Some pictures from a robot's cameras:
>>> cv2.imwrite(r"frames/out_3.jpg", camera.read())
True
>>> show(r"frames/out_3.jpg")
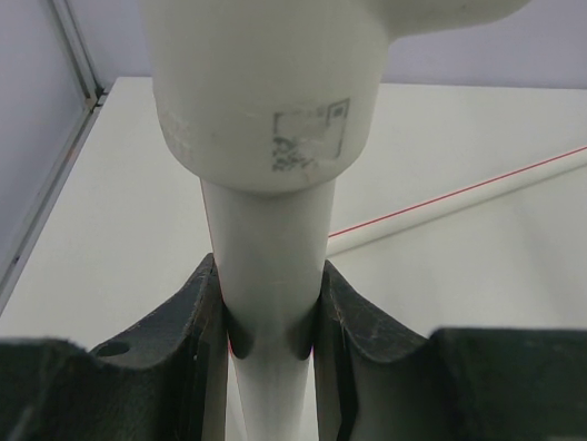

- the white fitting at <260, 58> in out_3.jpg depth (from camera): 5.9 cm
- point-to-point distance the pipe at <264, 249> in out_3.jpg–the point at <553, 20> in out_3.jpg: 67.6 cm
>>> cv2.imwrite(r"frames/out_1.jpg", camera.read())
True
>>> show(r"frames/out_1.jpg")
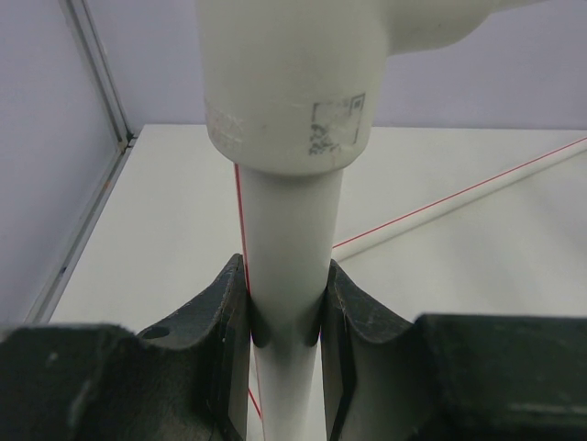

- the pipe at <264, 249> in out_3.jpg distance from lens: 9.2 cm
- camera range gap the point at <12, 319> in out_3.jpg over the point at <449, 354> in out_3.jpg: 38.2 cm
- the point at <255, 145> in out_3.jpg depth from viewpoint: 6.9 cm
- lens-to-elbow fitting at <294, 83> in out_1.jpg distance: 5.9 cm
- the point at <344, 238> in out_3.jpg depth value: 46.5 cm
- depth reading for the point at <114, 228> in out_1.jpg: 51.6 cm
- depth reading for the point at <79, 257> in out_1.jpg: 48.8 cm
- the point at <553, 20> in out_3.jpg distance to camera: 59.4 cm
